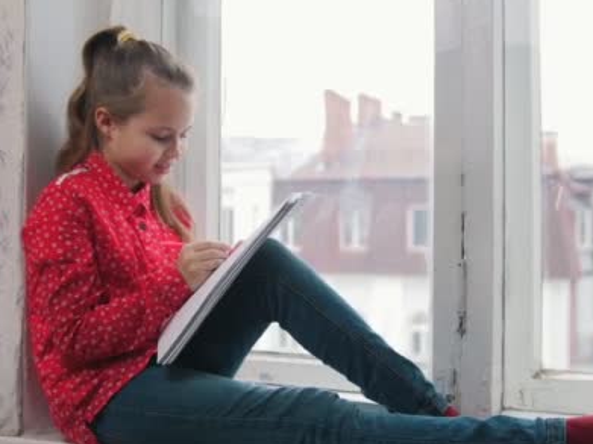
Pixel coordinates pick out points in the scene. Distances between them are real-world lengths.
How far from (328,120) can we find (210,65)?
0.72ft

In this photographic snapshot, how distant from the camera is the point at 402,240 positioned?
1.38 metres

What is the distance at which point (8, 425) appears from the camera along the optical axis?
1.28 metres

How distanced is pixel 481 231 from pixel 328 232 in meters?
0.26

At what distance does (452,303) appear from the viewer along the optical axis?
128 cm

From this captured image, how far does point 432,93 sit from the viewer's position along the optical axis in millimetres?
1316

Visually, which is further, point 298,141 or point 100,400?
point 298,141

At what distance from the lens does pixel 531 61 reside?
131 centimetres

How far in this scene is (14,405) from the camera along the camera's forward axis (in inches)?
50.6

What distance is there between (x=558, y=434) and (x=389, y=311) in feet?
1.44

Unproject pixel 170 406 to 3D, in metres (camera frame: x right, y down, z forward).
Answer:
(-0.15, 0.22, 1.13)

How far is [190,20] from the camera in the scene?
4.96 feet

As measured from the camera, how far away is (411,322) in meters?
1.37

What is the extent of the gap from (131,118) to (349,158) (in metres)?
0.34

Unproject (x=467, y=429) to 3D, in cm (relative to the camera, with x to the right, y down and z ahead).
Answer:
(18, 22, 102)

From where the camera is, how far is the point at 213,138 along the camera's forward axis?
150 cm

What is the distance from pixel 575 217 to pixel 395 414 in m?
0.41

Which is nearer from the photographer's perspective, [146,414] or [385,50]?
[146,414]

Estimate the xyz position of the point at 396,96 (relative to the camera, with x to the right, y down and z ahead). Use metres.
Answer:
(0.15, -0.18, 1.39)

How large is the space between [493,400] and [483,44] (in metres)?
0.47
